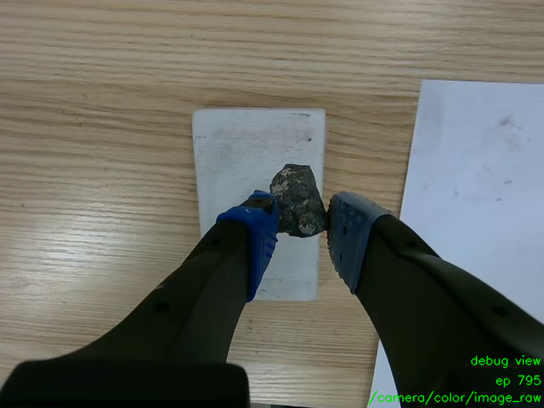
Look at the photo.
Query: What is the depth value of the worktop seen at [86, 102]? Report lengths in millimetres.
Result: 168 millimeters.
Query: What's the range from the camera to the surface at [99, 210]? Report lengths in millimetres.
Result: 186 millimeters.
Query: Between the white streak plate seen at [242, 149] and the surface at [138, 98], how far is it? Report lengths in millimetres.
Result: 60 millimeters.
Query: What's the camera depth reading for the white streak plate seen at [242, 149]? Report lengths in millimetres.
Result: 156 millimeters.
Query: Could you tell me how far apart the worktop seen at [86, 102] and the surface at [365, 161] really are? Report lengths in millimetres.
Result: 144 millimeters.
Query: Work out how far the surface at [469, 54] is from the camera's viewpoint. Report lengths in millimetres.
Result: 149 millimeters.
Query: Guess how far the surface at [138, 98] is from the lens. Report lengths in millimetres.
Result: 165 millimeters.
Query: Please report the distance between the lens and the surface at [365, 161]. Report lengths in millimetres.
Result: 167 millimeters.
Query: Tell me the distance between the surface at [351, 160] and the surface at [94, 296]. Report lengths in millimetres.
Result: 173 millimeters.
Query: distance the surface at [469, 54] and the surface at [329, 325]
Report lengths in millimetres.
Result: 158 millimeters.
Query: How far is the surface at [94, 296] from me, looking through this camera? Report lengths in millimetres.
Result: 205 millimeters.
